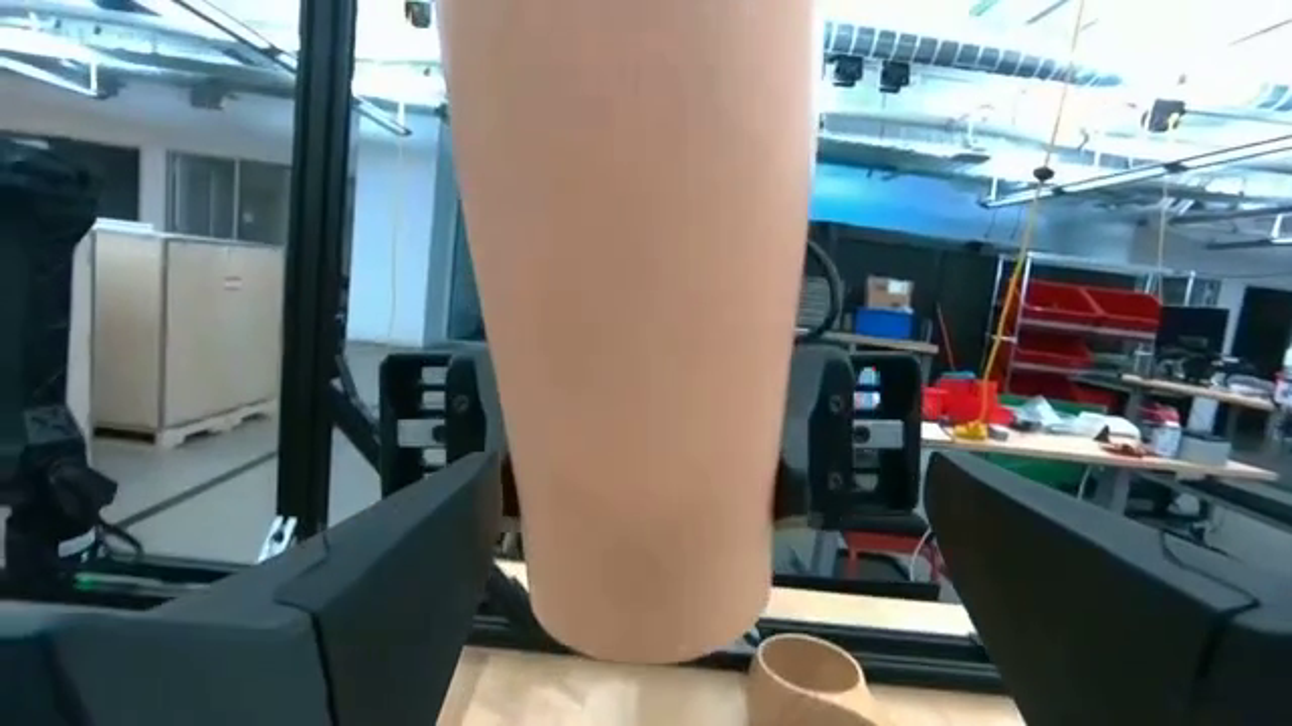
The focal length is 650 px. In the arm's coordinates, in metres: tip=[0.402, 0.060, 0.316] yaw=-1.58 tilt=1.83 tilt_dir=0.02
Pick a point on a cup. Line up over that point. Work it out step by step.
Cup: pixel (636, 321)
Going straight down, the gripper lands at: (712, 476)
Error right in the picture: about -0.015 m
Error up in the picture: about 0.001 m
Picture right, in the arm's axes = (cos(yaw), sin(yaw)) = (cos(-1.58), sin(-1.58)) = (-0.009, -1.000)
Picture up, in the arm's axes = (-sin(yaw), cos(yaw)) = (1.000, -0.009)
Move = error right * picture right + error up * picture up = -0.015 * (-0.009, -1.000) + 0.001 * (1.000, -0.009) = (0.001, 0.015) m
Goal = tip + move = (0.402, 0.060) + (0.001, 0.015) = (0.403, 0.075) m
Distance to move = sqrt(0.001^2 + 0.015^2) = 0.015 m
Lined up to begin with (within 0.02 m)? 0.015 < 0.02, so yes
